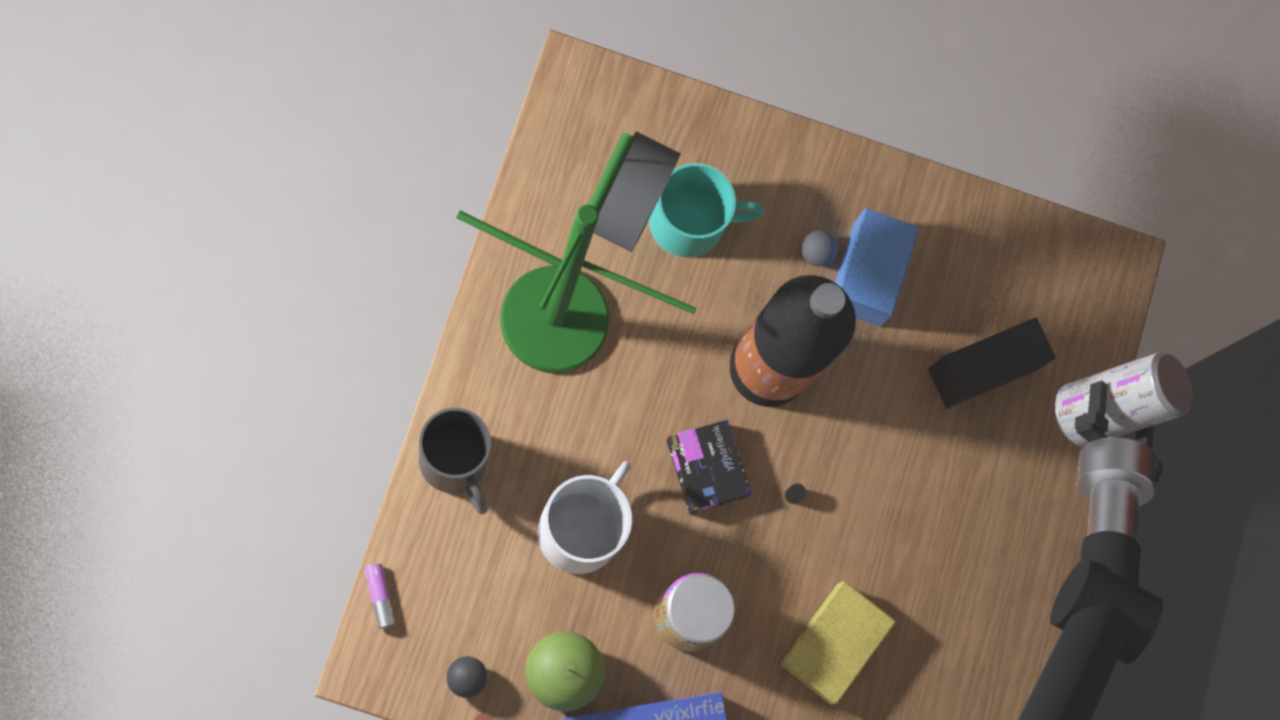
The box at (708, 466) vs the spot at pixel (1152, 320): is the first one farther from the camera?
Answer: no
how far the jar at (694, 612) from the box at (708, 466)
Answer in a sentence.
Answer: The 3D distance between the jar at (694, 612) and the box at (708, 466) comes to 0.18m.
How do the jar at (694, 612) and the spot at pixel (1255, 462) compare, which is closer to the camera? Answer in a sentence.
Answer: Looking at the jar at (694, 612) and the spot at pixel (1255, 462), what sits nearer the lens is the jar at (694, 612).
The ball at (819, 248) is less than 0.91m from camera, true?
Answer: no
Need the farther of the spot at pixel (406, 342) and the spot at pixel (636, 714) from the camera. Answer in a sentence.
Answer: Between the spot at pixel (406, 342) and the spot at pixel (636, 714), the object deeper in the scene is the spot at pixel (406, 342).
The spot at pixel (633, 477) closer than 5m to the lens?
Answer: yes
Tell me how far into the scene the spot at pixel (1003, 357) sits, measured from the camera. Answer in a sentence.
Answer: In camera coordinates, the spot at pixel (1003, 357) has a depth of 2.05m.
camera to the spot at pixel (959, 696) distance pls
Answer in a sentence.
Answer: The spot at pixel (959, 696) has a depth from the camera of 2.04m.
